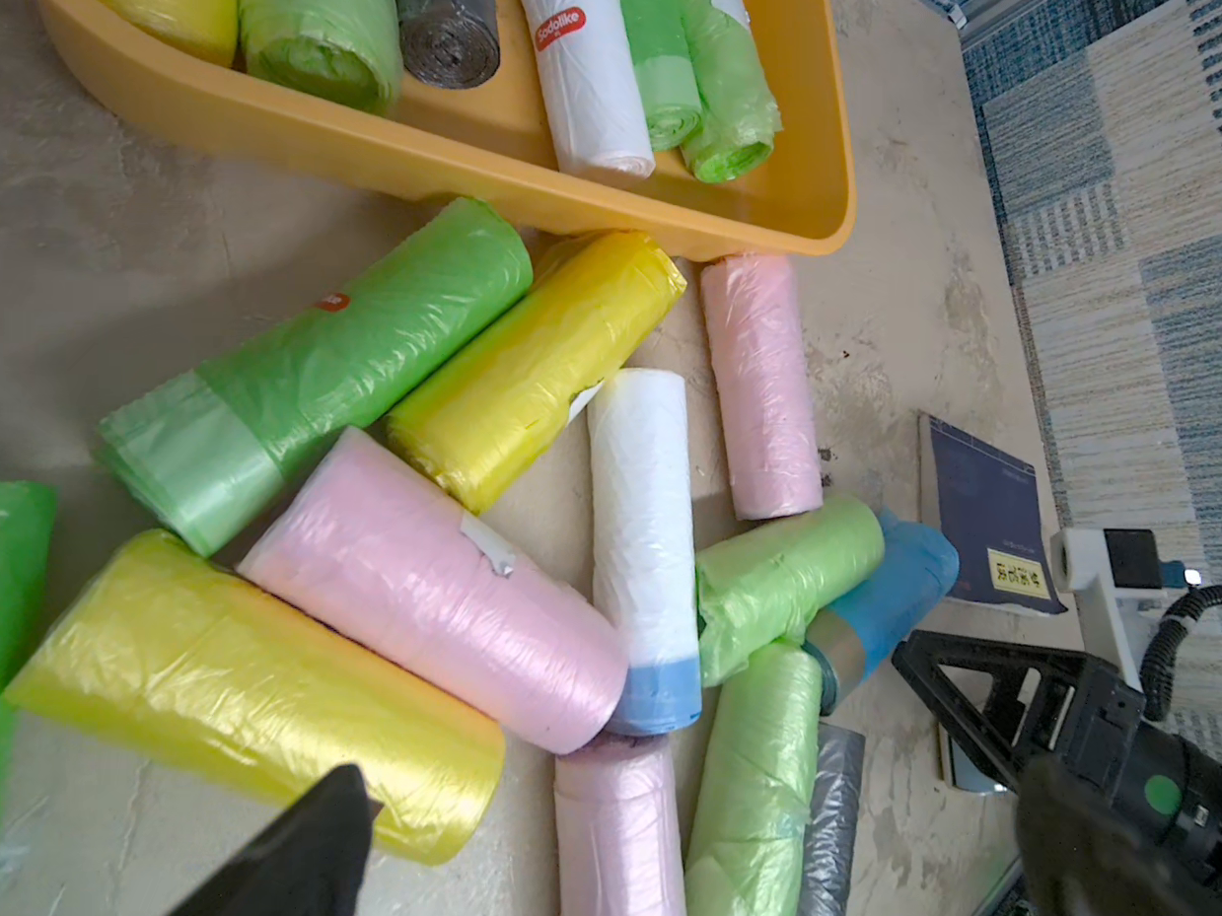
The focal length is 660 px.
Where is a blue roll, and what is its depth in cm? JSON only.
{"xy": [898, 578], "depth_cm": 39.1}
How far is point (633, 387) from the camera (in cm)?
29.3
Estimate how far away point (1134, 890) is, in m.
0.071
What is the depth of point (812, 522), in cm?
34.5
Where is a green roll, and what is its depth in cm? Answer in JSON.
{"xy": [337, 360], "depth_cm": 21.1}
